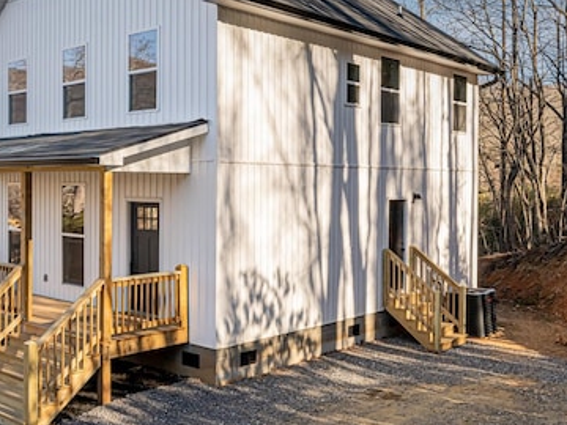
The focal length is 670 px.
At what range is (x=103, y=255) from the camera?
8.98 meters

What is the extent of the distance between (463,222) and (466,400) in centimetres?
703

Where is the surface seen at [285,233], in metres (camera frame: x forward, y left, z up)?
(11.17, -0.02, -0.34)

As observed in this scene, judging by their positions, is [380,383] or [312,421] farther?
[380,383]

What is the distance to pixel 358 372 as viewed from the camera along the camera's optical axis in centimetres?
1128

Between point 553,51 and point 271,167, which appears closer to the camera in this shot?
point 271,167

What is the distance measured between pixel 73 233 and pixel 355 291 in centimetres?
535

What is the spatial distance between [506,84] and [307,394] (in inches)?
683

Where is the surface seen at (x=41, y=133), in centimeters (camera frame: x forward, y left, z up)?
(1258, 474, 155)

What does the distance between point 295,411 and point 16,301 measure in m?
4.90

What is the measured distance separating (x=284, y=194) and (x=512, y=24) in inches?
617

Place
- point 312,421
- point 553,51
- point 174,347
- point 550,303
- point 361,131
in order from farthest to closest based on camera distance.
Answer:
1. point 553,51
2. point 550,303
3. point 361,131
4. point 174,347
5. point 312,421

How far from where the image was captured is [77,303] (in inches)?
346

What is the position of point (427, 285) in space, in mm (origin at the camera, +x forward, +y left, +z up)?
(13498, -2744, -1390)

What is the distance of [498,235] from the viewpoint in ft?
85.5

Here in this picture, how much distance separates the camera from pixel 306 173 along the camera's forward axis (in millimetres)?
11567

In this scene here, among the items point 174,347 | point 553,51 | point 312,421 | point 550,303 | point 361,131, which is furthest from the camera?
point 553,51

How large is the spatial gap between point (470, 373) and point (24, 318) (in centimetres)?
719

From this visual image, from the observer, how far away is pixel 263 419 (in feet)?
29.3

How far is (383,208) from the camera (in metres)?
13.6

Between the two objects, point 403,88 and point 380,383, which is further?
point 403,88

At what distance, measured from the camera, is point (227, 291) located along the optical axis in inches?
397

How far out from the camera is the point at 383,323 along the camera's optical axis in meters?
13.7
